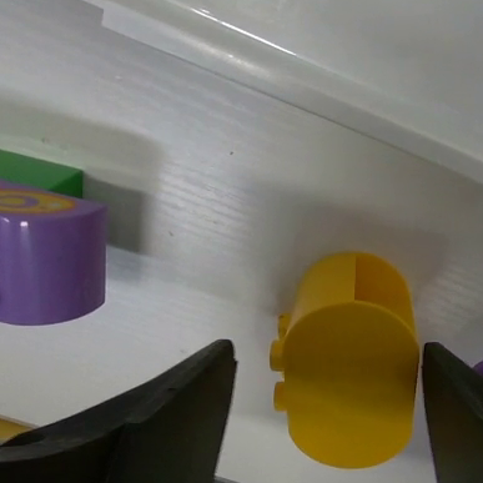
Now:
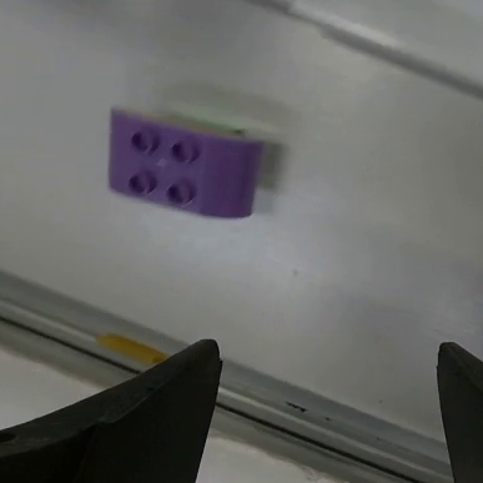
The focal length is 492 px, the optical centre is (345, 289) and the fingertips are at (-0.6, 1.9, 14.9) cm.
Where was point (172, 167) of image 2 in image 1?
out of view
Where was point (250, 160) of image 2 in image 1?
[87, 235]
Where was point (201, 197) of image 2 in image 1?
[12, 303]
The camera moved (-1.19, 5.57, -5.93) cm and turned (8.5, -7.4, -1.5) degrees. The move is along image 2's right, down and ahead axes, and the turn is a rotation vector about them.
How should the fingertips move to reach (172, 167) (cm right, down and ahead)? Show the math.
Match in image 1: out of view, so can't triangulate
Depth ≈ 18.6 cm
Right of the camera = (x - centre x) * depth / focal length = (172 - 345) * 18.6 / 492 = -6.5 cm
Down from the camera = (y - centre y) * depth / focal length = (167 - 289) * 18.6 / 492 = -4.6 cm
From the fingertips = (right, down, depth) - fingertips = (-6.5, -4.6, 18.6) - (-0.6, 1.9, 14.9) = (-5.9, -6.5, 3.7) cm
Between the fingers? no
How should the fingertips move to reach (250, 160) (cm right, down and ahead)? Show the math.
Match in image 1: (87, 235)
Lens distortion: small
Corrected for the turn = (87, 235) rotated by (-8.5, 7.4, 1.5) degrees = (165, 304)
Shift in y = 304 - 160 = 144 px
Pixels from centre = 304 - 289 = 15 px
Depth = (focal length * move down - pixels from centre * move ahead) / shift = (492 * 5.57 - 15 * (-5.93)) / 144 = (2740.44 - (-88.95)) / 144 = 2829.39 / 144 = 19.6 cm
Right of the camera = (x - centre x) * depth / focal length = (250 - 345) * 19.6 / 492 = -3.8 cm
Down from the camera = (y - centre y) * depth / focal length = (160 - 289) * 19.6 / 492 = -5.1 cm
From the fingertips = (right, down, depth) - fingertips = (-3.8, -5.1, 19.6) - (-0.6, 1.9, 14.9) = (-3.2, -7.0, 4.7) cm
Between the fingers? no
